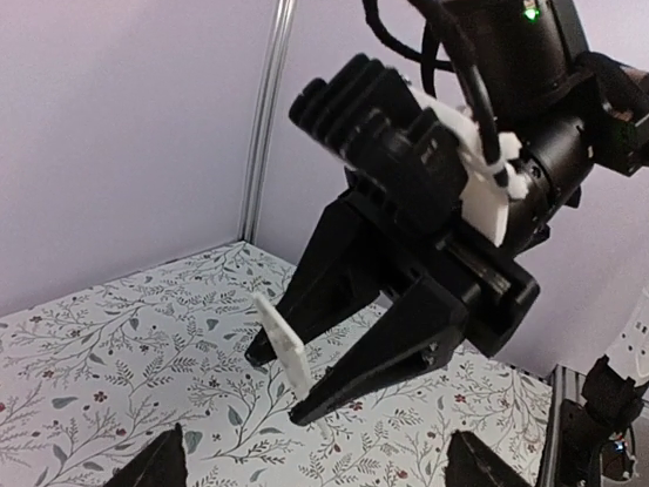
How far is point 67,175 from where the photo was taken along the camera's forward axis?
1.672 feet

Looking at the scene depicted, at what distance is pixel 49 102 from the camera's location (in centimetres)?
44.3

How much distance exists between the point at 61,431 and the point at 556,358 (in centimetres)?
78.6

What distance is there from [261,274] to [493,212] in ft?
2.16

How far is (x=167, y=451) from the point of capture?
80 millimetres

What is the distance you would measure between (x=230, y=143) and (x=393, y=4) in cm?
43.2

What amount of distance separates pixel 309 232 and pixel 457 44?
77.8 cm

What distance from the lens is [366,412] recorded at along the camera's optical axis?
0.47 metres

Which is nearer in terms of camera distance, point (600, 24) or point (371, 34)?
point (600, 24)

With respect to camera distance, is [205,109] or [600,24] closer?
[600,24]

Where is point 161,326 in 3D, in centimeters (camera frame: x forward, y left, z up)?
(54.5, 23.9, -12.2)

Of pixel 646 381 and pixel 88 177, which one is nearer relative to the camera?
pixel 646 381

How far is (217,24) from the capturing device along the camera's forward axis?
2.111ft

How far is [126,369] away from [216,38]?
0.58 m

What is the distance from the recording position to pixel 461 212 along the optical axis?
152 mm

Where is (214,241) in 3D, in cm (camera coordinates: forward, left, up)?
(86.0, 24.3, 0.6)

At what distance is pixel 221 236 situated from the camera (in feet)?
2.87

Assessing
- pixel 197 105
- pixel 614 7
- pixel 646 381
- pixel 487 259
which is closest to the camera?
pixel 487 259

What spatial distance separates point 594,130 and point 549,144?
4.2cm

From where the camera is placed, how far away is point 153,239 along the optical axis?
706mm

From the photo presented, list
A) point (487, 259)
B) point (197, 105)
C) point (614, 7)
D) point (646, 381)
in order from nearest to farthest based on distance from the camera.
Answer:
point (487, 259)
point (646, 381)
point (614, 7)
point (197, 105)

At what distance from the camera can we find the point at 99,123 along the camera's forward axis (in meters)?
0.53

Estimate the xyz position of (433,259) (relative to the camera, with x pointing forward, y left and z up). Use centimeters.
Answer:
(14.4, -4.0, -0.6)
